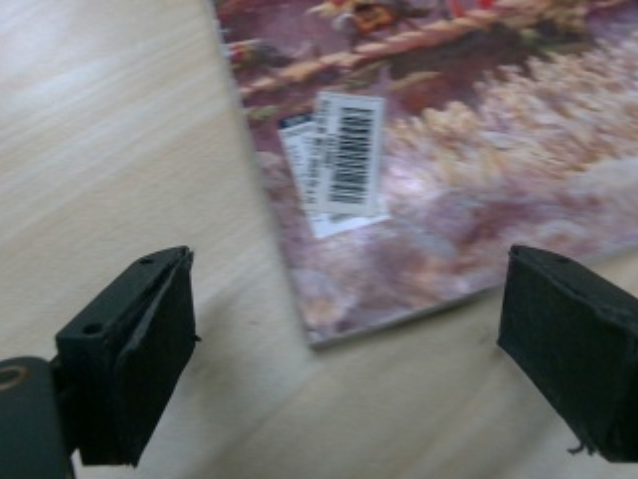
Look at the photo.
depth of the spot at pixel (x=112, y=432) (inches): 2.4
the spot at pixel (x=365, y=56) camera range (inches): 5.4
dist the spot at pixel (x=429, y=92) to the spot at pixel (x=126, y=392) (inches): 4.4
